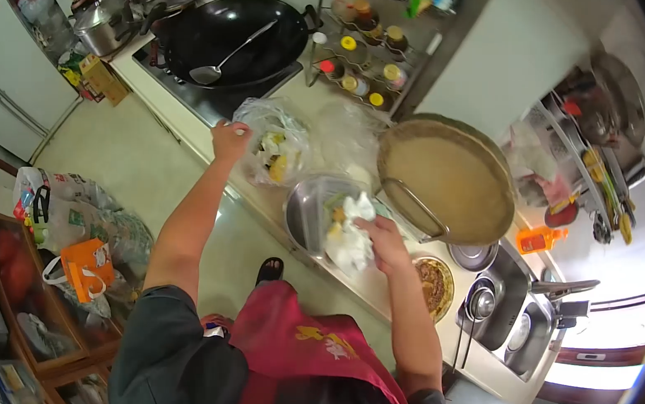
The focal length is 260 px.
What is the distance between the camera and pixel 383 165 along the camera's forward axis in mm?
616

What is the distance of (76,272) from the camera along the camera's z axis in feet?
2.086

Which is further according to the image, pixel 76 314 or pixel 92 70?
pixel 92 70

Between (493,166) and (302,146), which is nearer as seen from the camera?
(493,166)

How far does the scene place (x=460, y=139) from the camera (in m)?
0.404

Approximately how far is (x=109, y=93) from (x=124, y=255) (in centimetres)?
139.4

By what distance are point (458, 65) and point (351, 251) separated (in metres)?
0.450

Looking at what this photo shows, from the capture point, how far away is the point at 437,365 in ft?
1.147

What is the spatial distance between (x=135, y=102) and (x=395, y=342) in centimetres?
212.8

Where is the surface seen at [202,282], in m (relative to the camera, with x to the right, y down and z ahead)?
(-0.706, 0.494, 1.353)

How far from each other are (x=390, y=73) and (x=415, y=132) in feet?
0.503

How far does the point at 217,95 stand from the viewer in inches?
30.39

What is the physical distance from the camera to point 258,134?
704 mm

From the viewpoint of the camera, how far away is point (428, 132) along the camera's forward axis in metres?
0.438

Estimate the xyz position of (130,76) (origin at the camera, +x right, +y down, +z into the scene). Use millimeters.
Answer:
(-826, -544, 775)

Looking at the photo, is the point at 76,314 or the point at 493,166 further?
the point at 76,314

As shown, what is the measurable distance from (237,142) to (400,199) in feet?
1.444

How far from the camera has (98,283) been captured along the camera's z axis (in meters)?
0.738

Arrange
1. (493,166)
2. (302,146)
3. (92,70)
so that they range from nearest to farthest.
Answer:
(493,166) → (302,146) → (92,70)

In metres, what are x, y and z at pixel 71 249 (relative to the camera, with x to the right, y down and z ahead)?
(-1.107, 0.237, 0.701)

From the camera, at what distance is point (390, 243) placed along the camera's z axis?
1.401 feet

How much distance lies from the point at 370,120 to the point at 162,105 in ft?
2.504

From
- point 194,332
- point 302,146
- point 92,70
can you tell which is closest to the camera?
point 194,332
